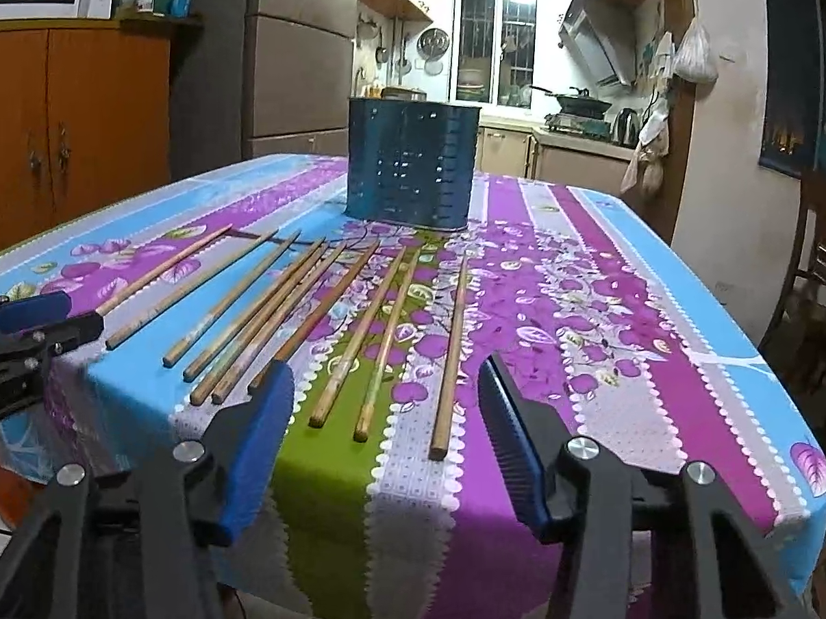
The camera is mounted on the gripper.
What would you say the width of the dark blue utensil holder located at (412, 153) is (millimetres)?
That'd be about 141 mm.
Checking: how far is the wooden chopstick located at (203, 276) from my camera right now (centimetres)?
The wooden chopstick located at (203, 276) sits about 31.6 cm away.
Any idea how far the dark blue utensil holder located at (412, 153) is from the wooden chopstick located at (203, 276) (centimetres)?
25.0 cm or so.
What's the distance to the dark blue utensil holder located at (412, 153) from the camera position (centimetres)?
Close to 44.0 cm.
